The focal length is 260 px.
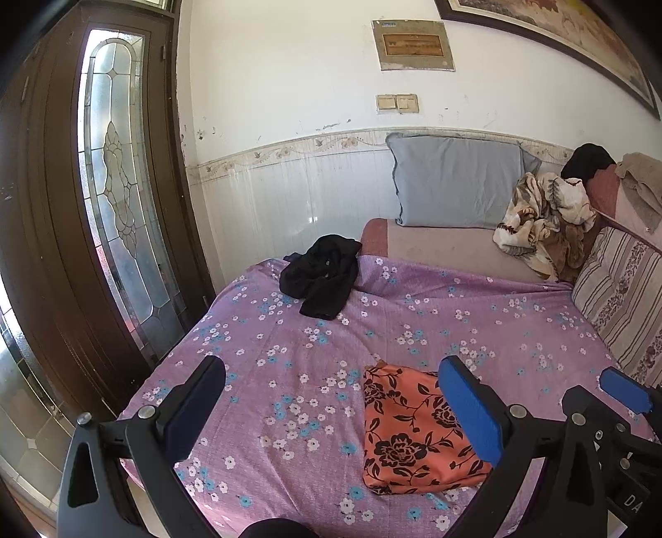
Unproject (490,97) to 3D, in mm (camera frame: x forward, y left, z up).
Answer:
(687, -675, 787)

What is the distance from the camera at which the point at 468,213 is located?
0.82 meters

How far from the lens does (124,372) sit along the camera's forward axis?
2.272 ft

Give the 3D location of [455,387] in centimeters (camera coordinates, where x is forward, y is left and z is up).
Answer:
(9.1, -5.2, -4.3)

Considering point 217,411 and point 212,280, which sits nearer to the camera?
point 217,411

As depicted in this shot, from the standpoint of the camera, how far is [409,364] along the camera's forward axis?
0.55 metres

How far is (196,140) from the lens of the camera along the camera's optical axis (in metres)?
1.02

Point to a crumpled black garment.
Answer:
(323, 277)

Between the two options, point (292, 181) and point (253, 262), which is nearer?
point (292, 181)

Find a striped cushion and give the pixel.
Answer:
[621, 298]

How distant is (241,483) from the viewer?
310 mm

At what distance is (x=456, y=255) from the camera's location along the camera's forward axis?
771mm

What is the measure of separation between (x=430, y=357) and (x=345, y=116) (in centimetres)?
93.8

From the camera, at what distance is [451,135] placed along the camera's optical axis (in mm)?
778

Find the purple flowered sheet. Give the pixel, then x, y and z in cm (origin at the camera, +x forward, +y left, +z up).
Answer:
(290, 331), at (70.9, 11.4, -13.4)

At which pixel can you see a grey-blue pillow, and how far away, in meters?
(455, 182), 0.797 meters

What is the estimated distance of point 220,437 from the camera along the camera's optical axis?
1.290 ft

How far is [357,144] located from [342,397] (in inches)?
36.14

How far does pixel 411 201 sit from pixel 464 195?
0.676ft

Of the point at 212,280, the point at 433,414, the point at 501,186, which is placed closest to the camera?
the point at 433,414

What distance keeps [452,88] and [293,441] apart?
1.27m
